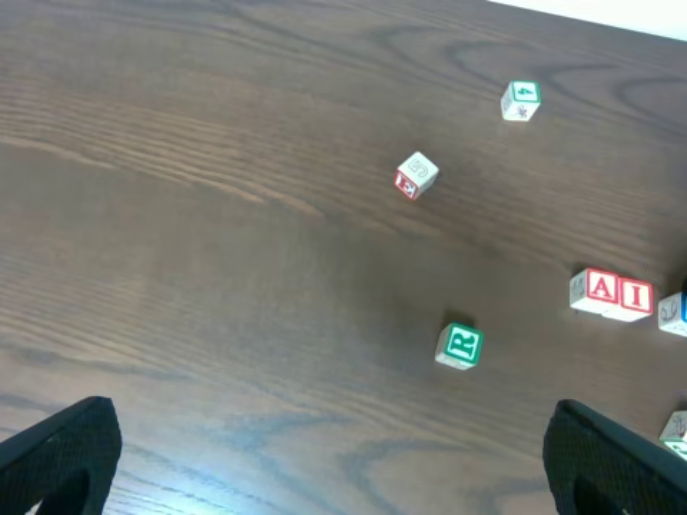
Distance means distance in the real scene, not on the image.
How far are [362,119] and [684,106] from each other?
0.374 m

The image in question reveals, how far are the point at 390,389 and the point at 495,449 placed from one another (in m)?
0.101

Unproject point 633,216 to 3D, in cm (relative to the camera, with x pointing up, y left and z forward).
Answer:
(4.2, -29.9, 48.6)

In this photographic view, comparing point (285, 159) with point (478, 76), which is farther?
point (478, 76)

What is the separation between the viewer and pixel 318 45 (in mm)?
547

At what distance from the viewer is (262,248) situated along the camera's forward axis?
1.474ft

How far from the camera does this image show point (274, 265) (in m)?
0.444

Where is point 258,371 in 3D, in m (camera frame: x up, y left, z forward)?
(-0.100, 0.075, 0.407)

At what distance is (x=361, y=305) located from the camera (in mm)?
435

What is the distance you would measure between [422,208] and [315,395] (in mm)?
212

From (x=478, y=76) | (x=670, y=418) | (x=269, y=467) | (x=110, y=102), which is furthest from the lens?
(x=478, y=76)

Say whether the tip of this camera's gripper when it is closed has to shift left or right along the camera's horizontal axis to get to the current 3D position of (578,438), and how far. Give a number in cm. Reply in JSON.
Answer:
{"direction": "right", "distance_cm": 4.6}

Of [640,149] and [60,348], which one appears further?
[640,149]

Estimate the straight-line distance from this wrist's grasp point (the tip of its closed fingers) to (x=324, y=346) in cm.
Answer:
32.7

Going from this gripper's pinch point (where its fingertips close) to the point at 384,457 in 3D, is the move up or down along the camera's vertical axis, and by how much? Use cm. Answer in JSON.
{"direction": "down", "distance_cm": 13.3}

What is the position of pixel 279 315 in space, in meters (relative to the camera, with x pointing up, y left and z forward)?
(-0.053, 0.059, 0.427)

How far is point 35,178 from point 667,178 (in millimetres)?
665

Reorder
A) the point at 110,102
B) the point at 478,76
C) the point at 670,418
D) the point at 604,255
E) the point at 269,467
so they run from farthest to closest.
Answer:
the point at 478,76 > the point at 110,102 > the point at 604,255 > the point at 670,418 > the point at 269,467

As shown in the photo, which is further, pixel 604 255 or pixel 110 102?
pixel 110 102

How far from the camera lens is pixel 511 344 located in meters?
0.430

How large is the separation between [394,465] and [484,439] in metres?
0.081

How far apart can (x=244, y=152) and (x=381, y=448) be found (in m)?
0.319

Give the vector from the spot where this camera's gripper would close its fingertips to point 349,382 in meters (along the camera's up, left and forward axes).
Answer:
(-0.076, -0.009, 0.314)

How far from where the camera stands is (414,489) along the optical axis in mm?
381

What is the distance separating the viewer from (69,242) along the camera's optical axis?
1.443 feet

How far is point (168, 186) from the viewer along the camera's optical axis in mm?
468

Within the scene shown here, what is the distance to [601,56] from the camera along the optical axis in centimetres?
56.4
